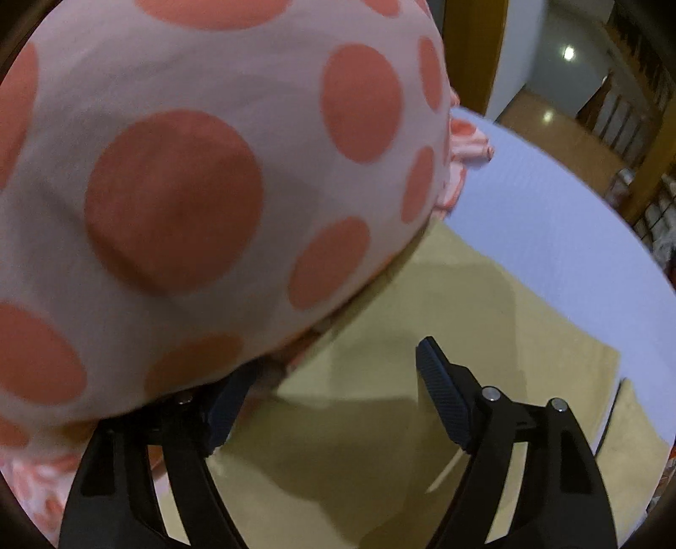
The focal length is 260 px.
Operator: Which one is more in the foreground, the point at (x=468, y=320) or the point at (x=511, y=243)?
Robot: The point at (x=468, y=320)
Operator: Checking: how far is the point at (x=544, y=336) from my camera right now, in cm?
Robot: 11 centimeters
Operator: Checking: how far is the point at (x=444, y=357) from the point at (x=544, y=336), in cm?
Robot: 8 centimeters
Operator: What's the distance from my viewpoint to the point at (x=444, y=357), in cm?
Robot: 9 centimeters
